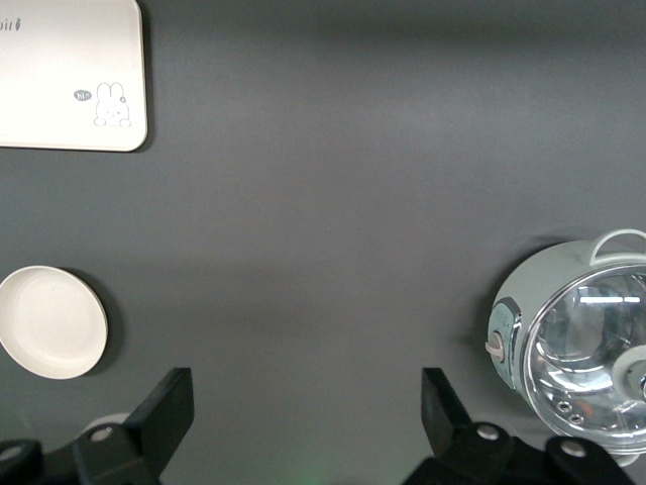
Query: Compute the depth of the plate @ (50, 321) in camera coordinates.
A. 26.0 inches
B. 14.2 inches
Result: A. 26.0 inches
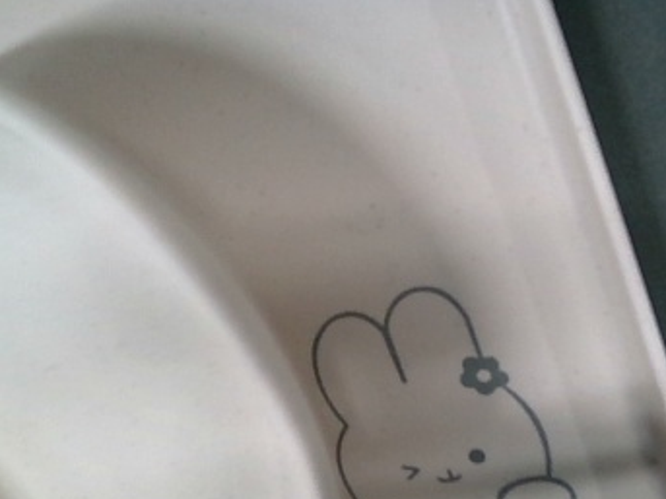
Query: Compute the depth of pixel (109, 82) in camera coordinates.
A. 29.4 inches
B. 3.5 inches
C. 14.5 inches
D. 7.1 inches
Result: D. 7.1 inches
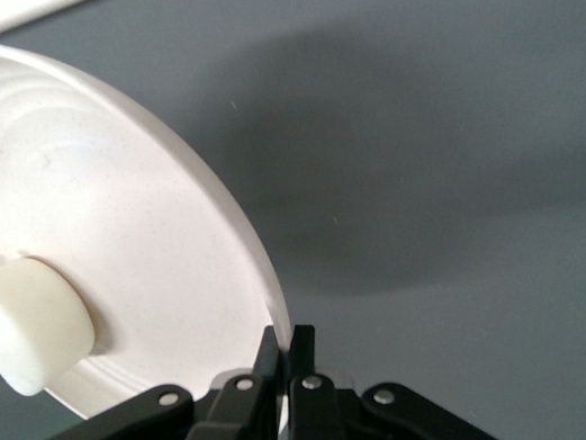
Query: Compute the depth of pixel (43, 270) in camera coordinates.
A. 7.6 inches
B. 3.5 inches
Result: A. 7.6 inches
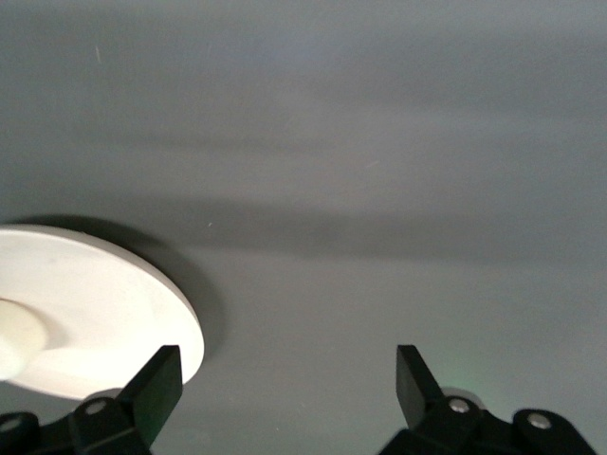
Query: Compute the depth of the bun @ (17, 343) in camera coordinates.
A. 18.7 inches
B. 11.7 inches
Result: B. 11.7 inches
